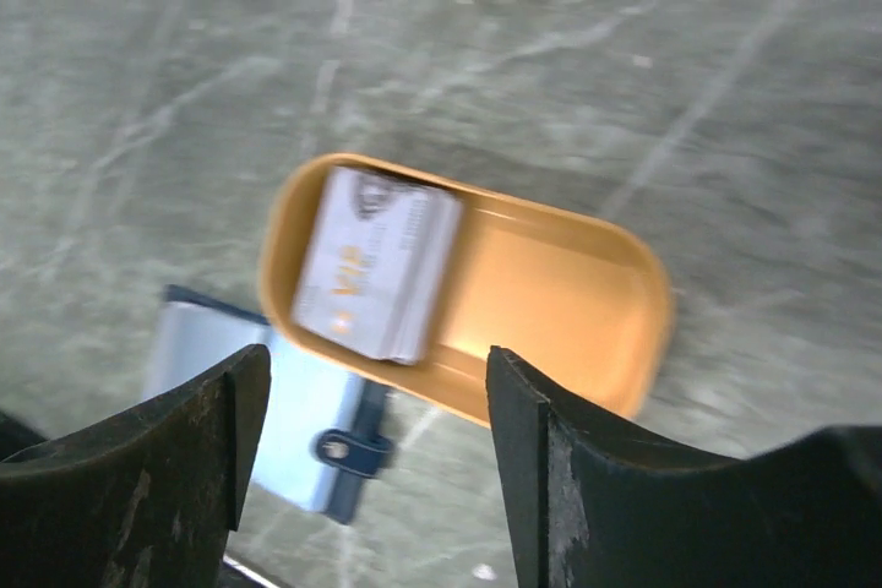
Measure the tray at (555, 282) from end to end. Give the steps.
Actual span: about 19.9 cm
Endpoints: (264, 247), (661, 355)
Span in pixels = sqrt((661 - 264)^2 + (355 - 247)^2) = 411 px
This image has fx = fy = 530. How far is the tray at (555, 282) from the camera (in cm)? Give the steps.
Depth = focal length * actual span / span in pixels = 530 * 19.9 / 411 = 25.7 cm
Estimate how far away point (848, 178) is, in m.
0.221
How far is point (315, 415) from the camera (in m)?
0.308
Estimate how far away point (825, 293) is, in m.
0.227
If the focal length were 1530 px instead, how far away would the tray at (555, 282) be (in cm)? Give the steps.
Depth = focal length * actual span / span in pixels = 1530 * 19.9 / 411 = 74.1 cm
